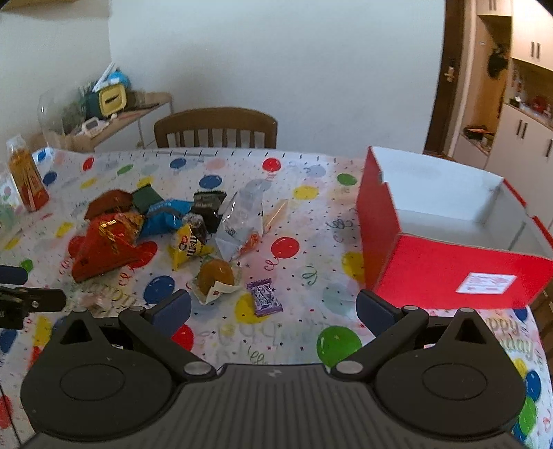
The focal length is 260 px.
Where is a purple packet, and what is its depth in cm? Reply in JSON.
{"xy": [268, 304], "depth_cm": 26.5}
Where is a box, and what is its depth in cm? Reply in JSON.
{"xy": [444, 203], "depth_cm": 38.0}
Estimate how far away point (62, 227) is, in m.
0.364
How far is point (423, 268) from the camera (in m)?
0.214
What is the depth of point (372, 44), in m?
0.841
